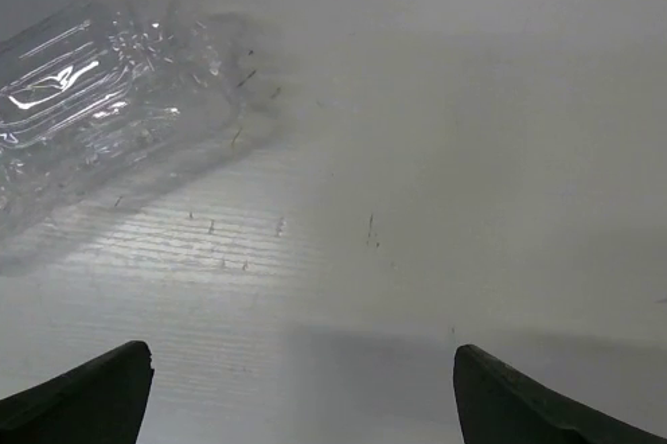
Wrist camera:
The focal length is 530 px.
Query: If we only count the gripper's forward direction, how far is the bottle at pixel [121, 80] from the fingertips (cm)?
Result: 14.3 centimeters
Query: Figure out whether the bottle at pixel [121, 80] lies left or right of the hand.
Result: left
